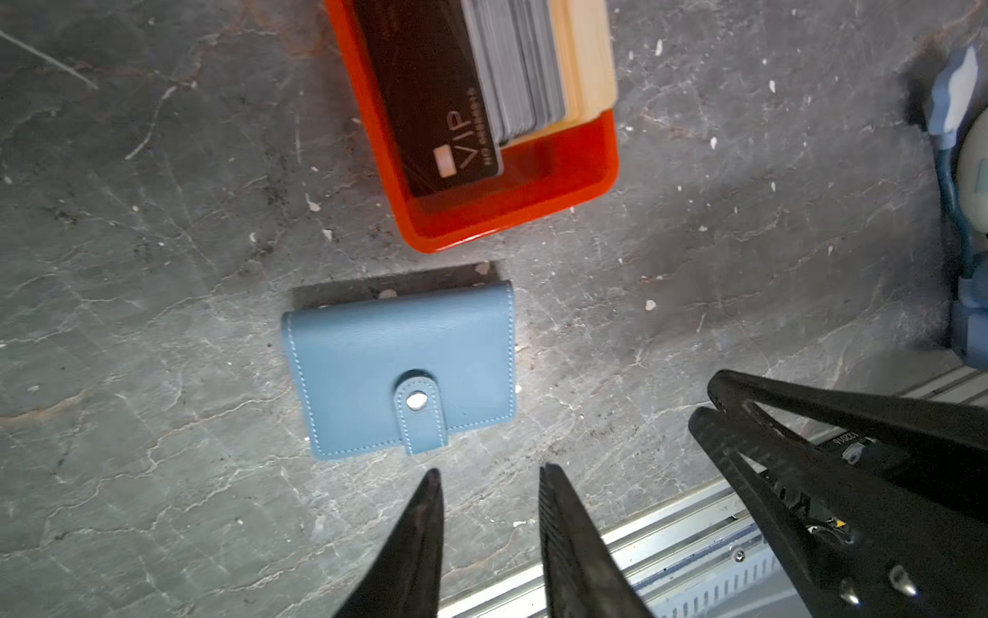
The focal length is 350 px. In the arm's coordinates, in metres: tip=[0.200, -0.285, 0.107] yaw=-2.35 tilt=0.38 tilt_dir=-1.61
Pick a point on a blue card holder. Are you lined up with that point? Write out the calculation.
Blue card holder: pixel (403, 367)
Where the gripper would land: (440, 364)
Error right in the picture: about -0.018 m
Error up in the picture: about 0.000 m
Picture right, in the arm's axes = (cos(yaw), sin(yaw)) = (cos(-2.35), sin(-2.35)) = (-0.703, -0.711)
Picture up, in the arm's axes = (-sin(yaw), cos(yaw)) = (0.711, -0.703)
Move = error right * picture right + error up * picture up = -0.018 * (-0.703, -0.711) + 0.000 * (0.711, -0.703) = (0.013, 0.013) m
Goal = tip + move = (0.200, -0.285) + (0.013, 0.013) = (0.213, -0.272) m
Length of the move = sqrt(0.013^2 + 0.013^2) = 0.018 m
Lined up (within 0.02 m)? 0.018 < 0.02, so yes
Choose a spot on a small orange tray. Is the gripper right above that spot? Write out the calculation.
Small orange tray: pixel (561, 170)
Where the gripper would land: (440, 364)
Error right in the picture: about 0.065 m
Error up in the picture: about 0.089 m
Picture right, in the arm's axes = (cos(yaw), sin(yaw)) = (cos(-2.35), sin(-2.35)) = (-0.703, -0.711)
Picture up, in the arm's axes = (-sin(yaw), cos(yaw)) = (0.711, -0.703)
Move = error right * picture right + error up * picture up = 0.065 * (-0.703, -0.711) + 0.089 * (0.711, -0.703) = (0.018, -0.109) m
Goal = tip + move = (0.200, -0.285) + (0.018, -0.109) = (0.218, -0.394) m
Length of the move = sqrt(0.018^2 + (-0.109)^2) = 0.110 m
Lined up (within 0.02 m)? 0.110 >= 0.02, so no
